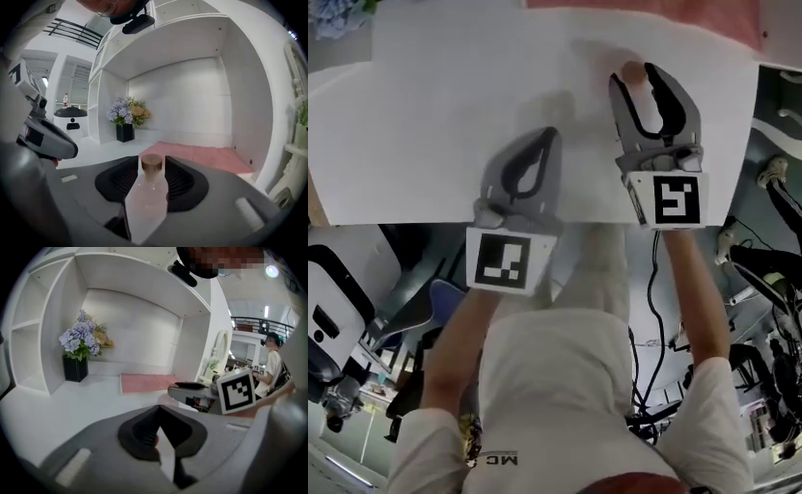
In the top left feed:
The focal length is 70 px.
**Looking at this photo, what's the depth of the pink mat @ (202, 155)?
1: 22.8 cm
2: 46.4 cm**
1

**Please tell me whether point (155, 117) or point (109, 150) is farther from the camera.
1: point (109, 150)
2: point (155, 117)**
2

**Check which of point (104, 108) and point (191, 78) is farther from the camera.
1: point (191, 78)
2: point (104, 108)**
2

**Which is the far one, point (135, 71) or point (123, 155)?
1: point (135, 71)
2: point (123, 155)**
1

